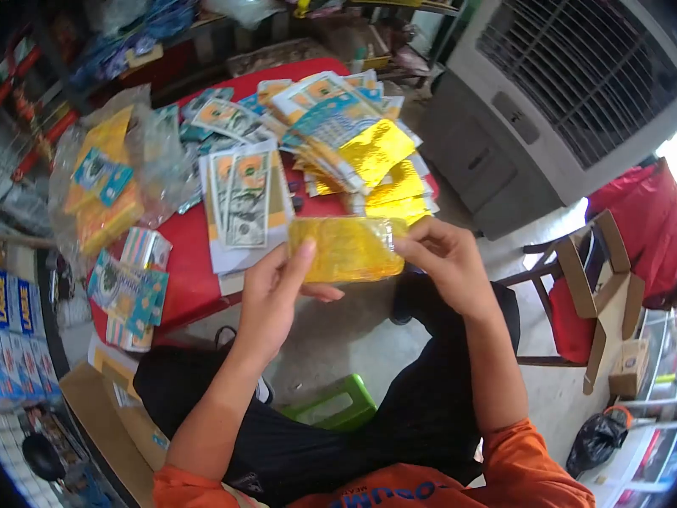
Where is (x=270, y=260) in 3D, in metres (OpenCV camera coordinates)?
(-0.070, 0.007, 0.263)

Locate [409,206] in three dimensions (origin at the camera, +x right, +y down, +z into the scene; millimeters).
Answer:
(102, -69, 365)

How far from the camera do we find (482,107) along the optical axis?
1.937 ft

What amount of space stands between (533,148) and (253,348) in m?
0.765

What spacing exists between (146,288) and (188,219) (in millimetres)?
145

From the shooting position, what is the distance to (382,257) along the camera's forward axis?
0.910 feet

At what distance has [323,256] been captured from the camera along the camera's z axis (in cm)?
27.1

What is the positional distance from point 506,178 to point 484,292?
61.1cm

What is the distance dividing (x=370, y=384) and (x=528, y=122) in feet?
2.937

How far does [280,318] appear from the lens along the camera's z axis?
23.8 cm

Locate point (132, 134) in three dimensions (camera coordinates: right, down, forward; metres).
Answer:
(-0.357, -0.206, 0.307)

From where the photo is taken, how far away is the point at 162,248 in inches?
11.11

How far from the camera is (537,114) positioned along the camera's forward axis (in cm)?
44.4

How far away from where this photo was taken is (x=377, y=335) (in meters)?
0.804

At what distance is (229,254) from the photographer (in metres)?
0.317

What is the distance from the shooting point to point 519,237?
39.86 inches
